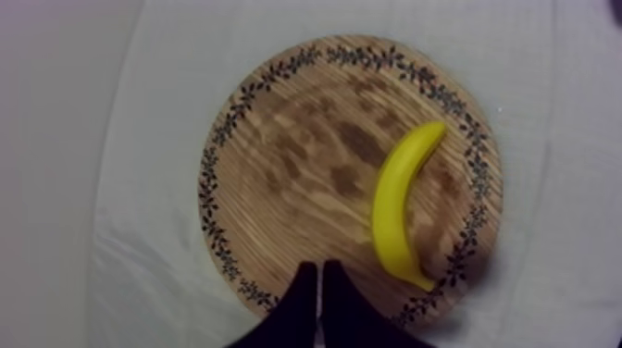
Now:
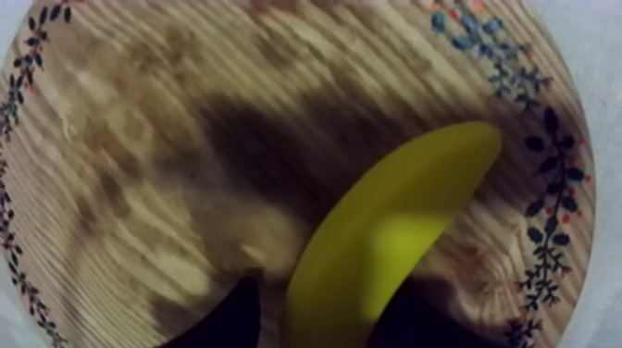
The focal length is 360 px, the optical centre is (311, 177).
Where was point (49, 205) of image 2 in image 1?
[247, 178]
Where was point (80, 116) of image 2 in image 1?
[274, 133]
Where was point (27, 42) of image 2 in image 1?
[240, 98]
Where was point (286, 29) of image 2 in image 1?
[369, 97]
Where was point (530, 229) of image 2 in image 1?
[468, 161]
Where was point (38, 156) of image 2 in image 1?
[244, 153]
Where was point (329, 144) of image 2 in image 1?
[386, 137]
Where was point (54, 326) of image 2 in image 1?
[229, 252]
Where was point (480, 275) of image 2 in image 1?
[452, 183]
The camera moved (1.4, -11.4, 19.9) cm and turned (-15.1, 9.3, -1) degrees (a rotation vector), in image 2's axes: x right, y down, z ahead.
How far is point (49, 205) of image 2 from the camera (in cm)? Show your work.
In image 1: (247, 178)
Lens distortion: too large to triangulate
Depth by eye: about 15.7 cm
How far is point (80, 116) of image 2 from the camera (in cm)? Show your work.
In image 1: (274, 133)
Lens distortion: too large to triangulate
Depth by eye: about 14.1 cm
